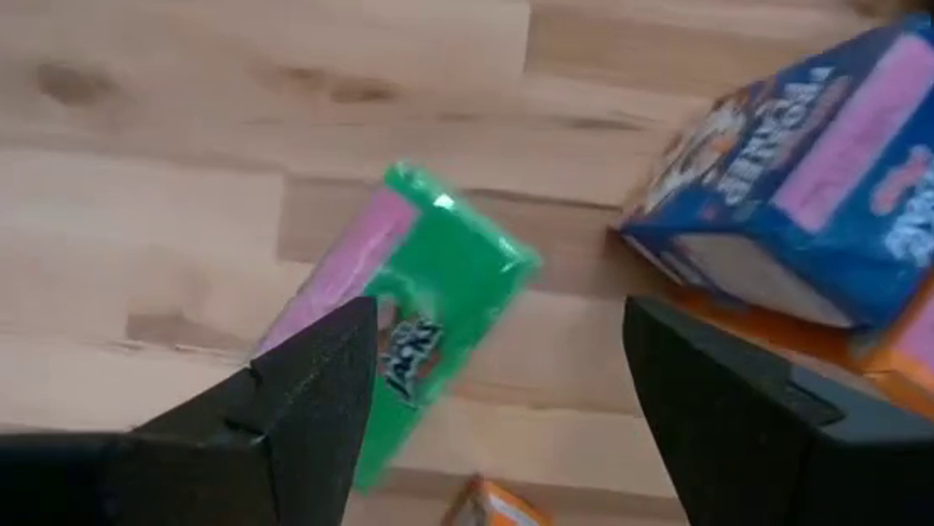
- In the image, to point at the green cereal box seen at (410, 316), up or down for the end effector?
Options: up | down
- down
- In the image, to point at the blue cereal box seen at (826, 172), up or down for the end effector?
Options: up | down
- up
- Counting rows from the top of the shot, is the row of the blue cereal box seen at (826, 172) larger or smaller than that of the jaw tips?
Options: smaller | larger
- smaller
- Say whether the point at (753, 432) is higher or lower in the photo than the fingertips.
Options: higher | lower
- lower
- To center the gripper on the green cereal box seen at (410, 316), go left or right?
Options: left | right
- left
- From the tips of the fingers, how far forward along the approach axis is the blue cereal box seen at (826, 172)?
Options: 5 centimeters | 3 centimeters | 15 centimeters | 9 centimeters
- 3 centimeters
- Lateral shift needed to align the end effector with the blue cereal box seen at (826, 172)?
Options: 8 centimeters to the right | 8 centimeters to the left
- 8 centimeters to the right
